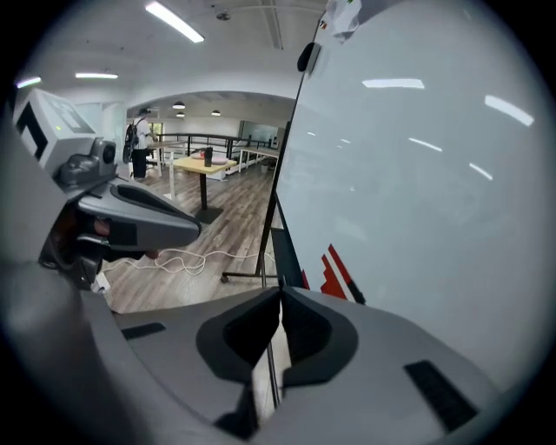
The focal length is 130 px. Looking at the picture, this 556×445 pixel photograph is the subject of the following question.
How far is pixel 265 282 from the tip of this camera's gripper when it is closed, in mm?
684

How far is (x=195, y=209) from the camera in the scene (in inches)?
67.85

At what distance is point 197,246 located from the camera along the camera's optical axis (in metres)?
1.228

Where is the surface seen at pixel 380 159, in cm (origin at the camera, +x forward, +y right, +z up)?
(10.7, 10.0, 6.3)

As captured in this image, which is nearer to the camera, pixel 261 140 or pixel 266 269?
pixel 266 269

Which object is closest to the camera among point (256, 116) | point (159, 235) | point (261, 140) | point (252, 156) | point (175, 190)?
point (159, 235)

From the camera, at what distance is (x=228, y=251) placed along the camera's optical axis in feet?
4.251

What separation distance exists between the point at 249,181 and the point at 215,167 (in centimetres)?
203.1

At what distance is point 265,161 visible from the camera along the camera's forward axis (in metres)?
4.732

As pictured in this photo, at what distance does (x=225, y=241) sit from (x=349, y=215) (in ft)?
4.773

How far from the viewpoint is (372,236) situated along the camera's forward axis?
0.115 m

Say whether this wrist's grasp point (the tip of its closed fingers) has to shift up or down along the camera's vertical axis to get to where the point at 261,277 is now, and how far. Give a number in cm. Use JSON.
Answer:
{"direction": "down", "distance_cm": 45.9}

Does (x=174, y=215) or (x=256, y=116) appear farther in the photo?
(x=256, y=116)

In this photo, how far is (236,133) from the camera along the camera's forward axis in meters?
3.587

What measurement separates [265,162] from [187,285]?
441.7cm

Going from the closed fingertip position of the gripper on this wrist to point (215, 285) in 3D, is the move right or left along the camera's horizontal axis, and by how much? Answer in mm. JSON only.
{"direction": "left", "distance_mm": 535}

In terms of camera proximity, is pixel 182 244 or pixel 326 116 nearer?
pixel 182 244

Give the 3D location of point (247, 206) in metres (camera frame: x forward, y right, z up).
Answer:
(2.131, -0.566, 0.259)

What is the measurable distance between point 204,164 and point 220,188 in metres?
1.412

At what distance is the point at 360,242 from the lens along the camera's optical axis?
130 millimetres

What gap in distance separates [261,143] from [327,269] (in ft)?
15.030

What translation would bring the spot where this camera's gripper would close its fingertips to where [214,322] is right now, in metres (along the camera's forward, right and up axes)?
(-0.055, -0.026, 0.003)

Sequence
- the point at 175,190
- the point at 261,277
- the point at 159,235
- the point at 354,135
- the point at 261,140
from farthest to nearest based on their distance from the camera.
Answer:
the point at 261,140 > the point at 175,190 > the point at 261,277 > the point at 354,135 > the point at 159,235

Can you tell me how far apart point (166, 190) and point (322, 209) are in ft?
9.290

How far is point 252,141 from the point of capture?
12.166 feet

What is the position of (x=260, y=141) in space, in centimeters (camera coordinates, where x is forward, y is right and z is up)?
(378.6, -67.3, 257.6)

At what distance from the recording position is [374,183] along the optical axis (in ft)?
0.379
